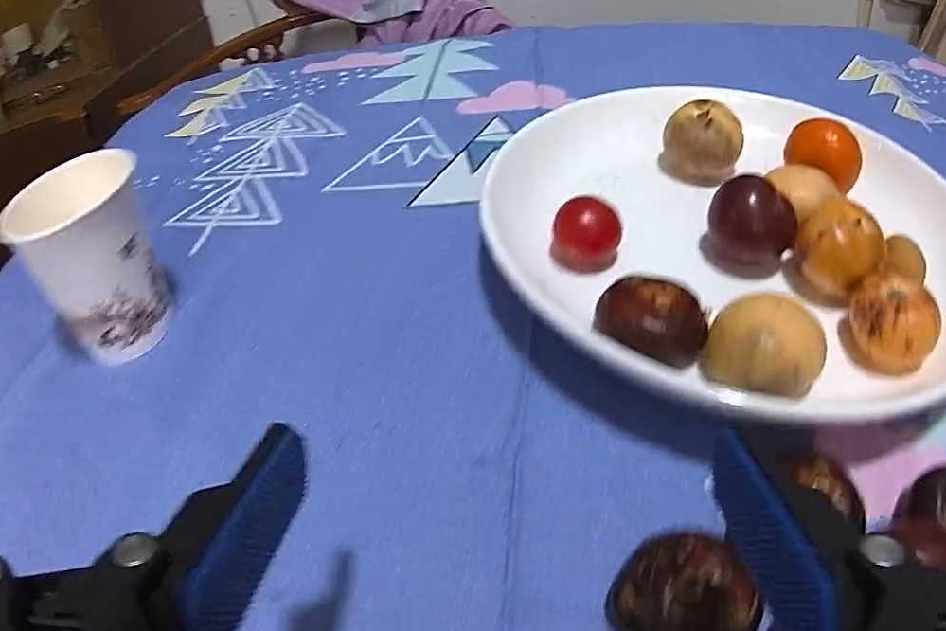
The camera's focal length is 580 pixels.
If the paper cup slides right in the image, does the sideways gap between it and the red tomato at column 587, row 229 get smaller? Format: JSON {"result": "yes"}
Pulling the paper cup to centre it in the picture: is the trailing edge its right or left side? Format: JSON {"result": "left"}
